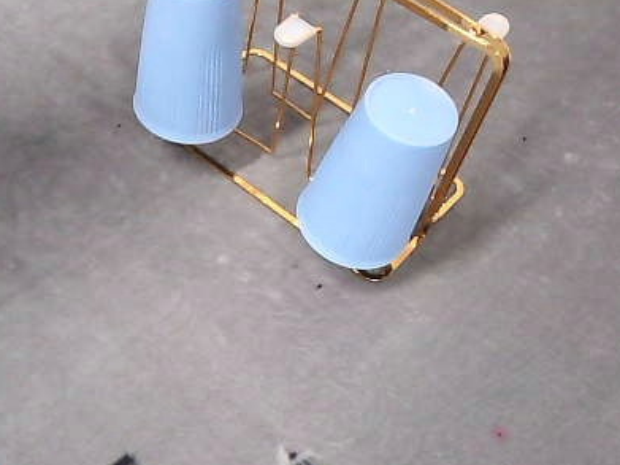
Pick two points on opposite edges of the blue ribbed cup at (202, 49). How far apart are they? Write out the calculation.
Real size ≈ 6.8 cm
Edge pixels: (140, 49), (240, 49)
Apparent size = 240 - 140 = 100 px
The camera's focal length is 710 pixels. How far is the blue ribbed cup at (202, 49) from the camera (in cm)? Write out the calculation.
Distance from the camera = focal length × real size / apparent size = 710 × 6.8 / 100 = 48.3 cm
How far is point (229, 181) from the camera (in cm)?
56.0
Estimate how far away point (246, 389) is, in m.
0.479
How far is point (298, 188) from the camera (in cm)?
56.2
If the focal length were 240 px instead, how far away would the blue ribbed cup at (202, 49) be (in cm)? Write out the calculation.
Distance from the camera = focal length × real size / apparent size = 240 × 6.8 / 100 = 16.3 cm
